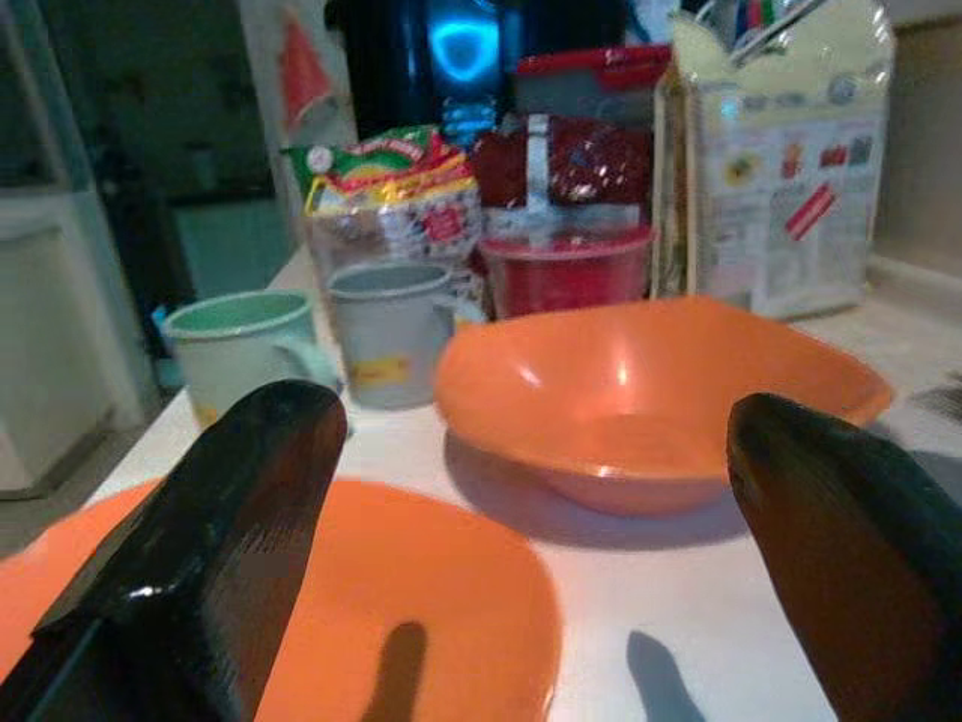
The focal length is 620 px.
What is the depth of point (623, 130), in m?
0.50
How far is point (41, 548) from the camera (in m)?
0.25
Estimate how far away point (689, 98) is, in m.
0.42
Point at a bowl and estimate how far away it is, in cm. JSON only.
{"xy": [647, 391], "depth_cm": 34.4}
